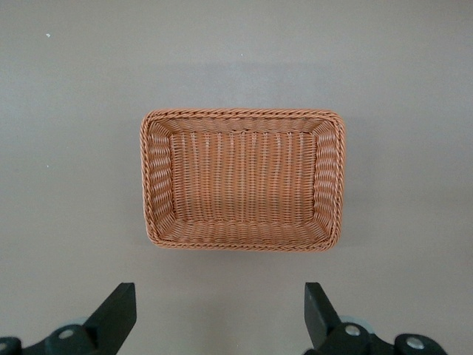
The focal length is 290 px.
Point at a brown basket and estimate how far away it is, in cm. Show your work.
Pixel: (247, 179)
Endpoints: (143, 178), (342, 180)
Size in the image = sqrt((342 - 143)^2 + (180 - 178)^2) = 199 px
Actual size ≈ 34.4 cm
Distance = focal length * actual size / size in the image = 290 * 34.4 / 199 = 50.1 cm
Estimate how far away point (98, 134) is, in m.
0.551
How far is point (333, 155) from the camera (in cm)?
48.9
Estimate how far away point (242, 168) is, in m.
0.546
